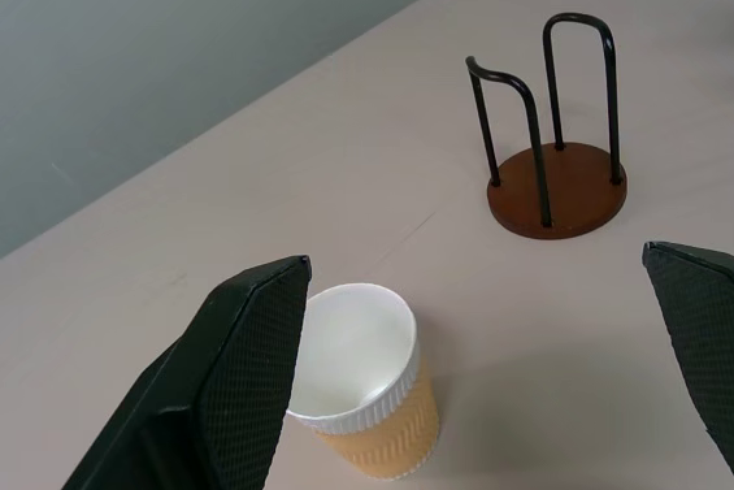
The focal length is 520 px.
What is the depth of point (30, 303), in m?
0.470
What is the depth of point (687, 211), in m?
0.340
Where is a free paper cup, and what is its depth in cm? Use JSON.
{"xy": [391, 416], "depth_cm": 22.6}
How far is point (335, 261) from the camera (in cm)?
39.6
